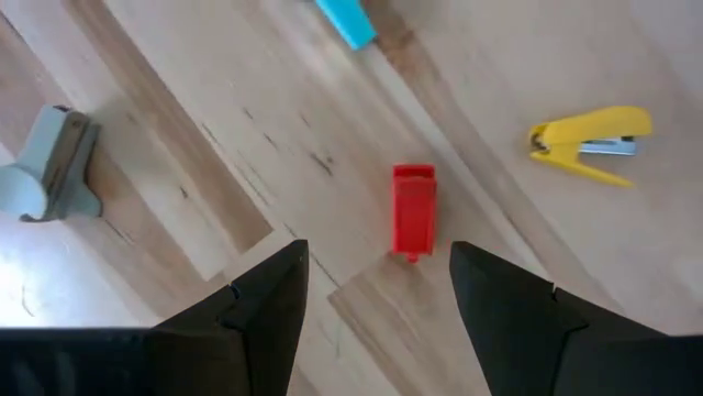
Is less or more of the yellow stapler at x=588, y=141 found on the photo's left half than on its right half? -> Less.
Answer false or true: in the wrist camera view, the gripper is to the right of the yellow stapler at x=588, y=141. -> False.
